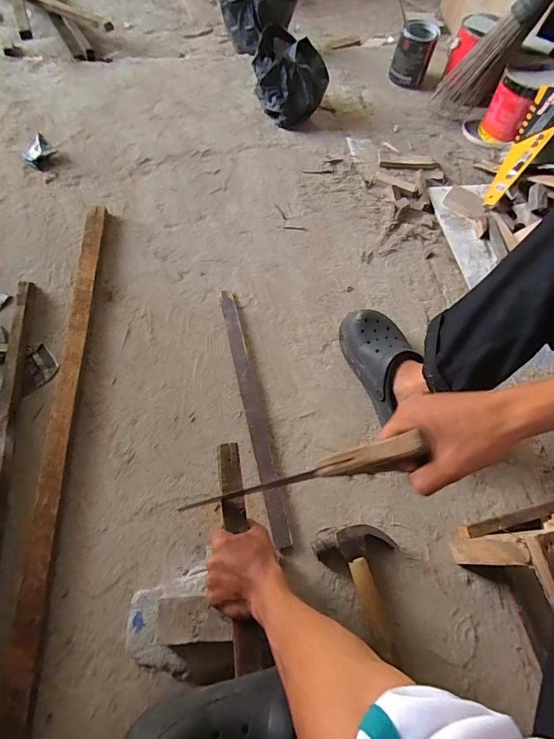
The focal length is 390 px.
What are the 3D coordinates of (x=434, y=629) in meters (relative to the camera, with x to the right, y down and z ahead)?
(0.237, 0.390, 0.582)

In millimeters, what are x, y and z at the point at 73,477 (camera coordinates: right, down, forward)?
(-347, 183, 658)

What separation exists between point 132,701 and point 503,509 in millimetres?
638

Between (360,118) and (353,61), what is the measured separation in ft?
0.958

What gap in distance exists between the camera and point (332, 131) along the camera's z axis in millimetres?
1067

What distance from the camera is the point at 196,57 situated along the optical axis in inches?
48.41

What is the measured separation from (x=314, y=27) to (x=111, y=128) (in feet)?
3.009

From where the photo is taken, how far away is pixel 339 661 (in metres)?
0.275

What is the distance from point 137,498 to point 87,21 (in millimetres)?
1450

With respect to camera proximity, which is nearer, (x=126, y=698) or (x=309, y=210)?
(x=126, y=698)

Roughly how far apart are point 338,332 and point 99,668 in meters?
0.677

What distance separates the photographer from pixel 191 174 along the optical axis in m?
0.977

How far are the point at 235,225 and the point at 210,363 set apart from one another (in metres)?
0.361

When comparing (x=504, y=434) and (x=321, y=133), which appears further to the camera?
(x=321, y=133)

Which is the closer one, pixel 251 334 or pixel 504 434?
pixel 504 434

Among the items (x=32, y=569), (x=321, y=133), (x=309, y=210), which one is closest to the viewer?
(x=32, y=569)

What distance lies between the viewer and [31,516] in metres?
0.614

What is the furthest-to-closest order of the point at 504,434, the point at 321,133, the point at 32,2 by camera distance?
the point at 32,2 → the point at 321,133 → the point at 504,434

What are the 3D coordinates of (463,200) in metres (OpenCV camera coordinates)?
(0.451, -0.410, 0.938)

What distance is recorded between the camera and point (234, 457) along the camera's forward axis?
558mm

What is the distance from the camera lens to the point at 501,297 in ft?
1.700

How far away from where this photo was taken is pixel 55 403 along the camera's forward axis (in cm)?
67.9

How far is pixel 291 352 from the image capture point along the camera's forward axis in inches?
30.32
